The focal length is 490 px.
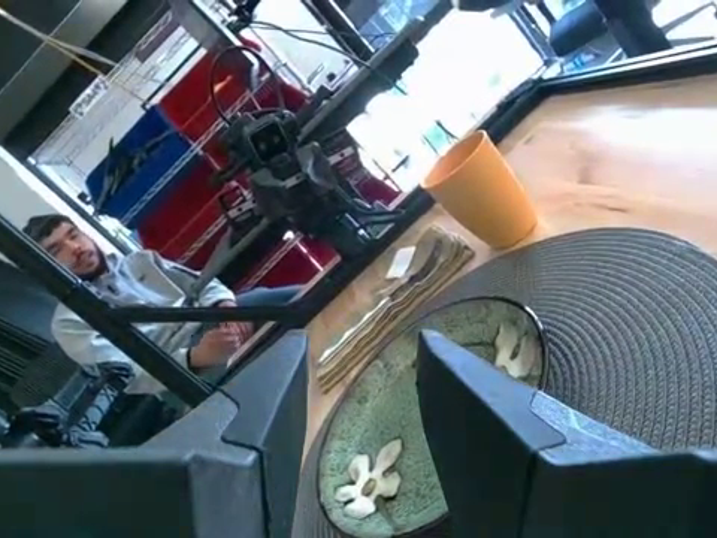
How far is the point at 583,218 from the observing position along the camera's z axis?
441 mm

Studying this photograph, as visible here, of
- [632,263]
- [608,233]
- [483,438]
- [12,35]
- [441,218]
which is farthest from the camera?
[12,35]

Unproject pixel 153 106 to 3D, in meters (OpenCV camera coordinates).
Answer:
(-1.102, -0.869, 2.513)

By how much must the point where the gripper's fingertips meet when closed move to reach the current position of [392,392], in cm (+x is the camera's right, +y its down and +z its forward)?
(2.7, 9.0, 32.2)

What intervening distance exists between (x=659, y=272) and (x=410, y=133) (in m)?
3.160

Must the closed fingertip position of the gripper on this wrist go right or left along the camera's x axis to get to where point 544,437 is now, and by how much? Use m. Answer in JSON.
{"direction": "right", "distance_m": 0.021}

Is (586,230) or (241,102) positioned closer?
(586,230)

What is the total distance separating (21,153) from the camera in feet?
10.424

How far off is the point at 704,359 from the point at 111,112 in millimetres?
3022

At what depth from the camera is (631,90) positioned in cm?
55.8

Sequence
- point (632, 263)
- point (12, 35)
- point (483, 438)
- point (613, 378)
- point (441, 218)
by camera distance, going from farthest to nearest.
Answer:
point (12, 35), point (441, 218), point (632, 263), point (613, 378), point (483, 438)

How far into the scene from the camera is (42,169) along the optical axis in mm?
2810

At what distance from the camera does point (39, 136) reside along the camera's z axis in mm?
3174

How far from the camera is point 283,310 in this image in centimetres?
81.3

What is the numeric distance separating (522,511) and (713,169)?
400mm

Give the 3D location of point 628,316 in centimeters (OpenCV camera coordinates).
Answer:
(17.1, 3.0, 32.1)

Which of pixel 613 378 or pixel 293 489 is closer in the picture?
pixel 293 489

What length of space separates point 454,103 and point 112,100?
2.281 metres

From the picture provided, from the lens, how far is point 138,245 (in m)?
2.435

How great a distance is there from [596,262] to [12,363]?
3006 millimetres

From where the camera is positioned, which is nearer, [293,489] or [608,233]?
[293,489]

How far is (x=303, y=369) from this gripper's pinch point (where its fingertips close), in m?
0.025

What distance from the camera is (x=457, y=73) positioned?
3.516m

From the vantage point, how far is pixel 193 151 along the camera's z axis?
2377mm

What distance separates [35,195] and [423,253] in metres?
3.312

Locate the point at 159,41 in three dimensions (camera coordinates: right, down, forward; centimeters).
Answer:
(-110.3, -125.9, 258.8)

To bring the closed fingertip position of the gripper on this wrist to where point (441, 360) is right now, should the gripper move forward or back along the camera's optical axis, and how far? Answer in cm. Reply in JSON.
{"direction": "back", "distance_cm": 2.2}
